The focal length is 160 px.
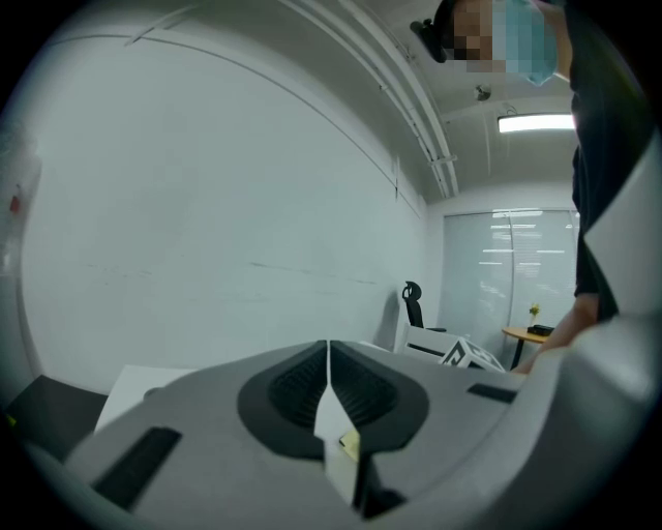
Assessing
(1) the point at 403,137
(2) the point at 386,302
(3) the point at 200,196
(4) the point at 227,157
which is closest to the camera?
(3) the point at 200,196

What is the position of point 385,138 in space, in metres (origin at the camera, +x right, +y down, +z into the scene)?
(0.670, -1.537, 1.535)

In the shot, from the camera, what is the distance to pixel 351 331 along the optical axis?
1.088 m

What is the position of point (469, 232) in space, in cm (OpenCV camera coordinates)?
(222.7, -51.2, 199.0)

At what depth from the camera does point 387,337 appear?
150.5 centimetres

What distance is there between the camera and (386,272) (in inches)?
55.88

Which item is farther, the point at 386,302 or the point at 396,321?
the point at 396,321

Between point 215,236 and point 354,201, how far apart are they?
914 mm

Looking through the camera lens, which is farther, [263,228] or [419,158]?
[419,158]

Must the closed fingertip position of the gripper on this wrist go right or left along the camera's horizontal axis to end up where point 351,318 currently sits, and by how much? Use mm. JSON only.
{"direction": "right", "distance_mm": 142}

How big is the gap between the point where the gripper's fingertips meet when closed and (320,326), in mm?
847

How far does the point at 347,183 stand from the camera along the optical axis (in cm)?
104.3

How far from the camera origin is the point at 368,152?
1253 millimetres

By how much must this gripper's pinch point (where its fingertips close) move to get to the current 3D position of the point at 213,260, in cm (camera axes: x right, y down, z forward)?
(-46.6, -6.9, 41.9)

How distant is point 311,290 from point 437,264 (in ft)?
7.724

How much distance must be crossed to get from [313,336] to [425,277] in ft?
7.605

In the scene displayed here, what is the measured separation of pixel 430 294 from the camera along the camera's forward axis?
89.04 inches

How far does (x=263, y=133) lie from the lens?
0.620m

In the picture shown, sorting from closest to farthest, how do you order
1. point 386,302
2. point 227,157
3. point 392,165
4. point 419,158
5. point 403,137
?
point 227,157
point 386,302
point 392,165
point 403,137
point 419,158

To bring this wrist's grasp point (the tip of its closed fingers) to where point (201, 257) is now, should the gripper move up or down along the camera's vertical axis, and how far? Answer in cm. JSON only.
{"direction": "up", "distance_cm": 8.0}

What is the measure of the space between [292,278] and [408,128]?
3175mm

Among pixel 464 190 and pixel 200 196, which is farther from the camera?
pixel 464 190

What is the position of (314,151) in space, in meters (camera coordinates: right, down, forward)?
(-0.095, -0.702, 0.846)

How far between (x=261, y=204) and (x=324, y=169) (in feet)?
1.630

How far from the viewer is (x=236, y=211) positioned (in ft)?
1.911

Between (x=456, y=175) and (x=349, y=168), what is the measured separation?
2596 mm

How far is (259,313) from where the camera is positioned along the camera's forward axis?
654mm
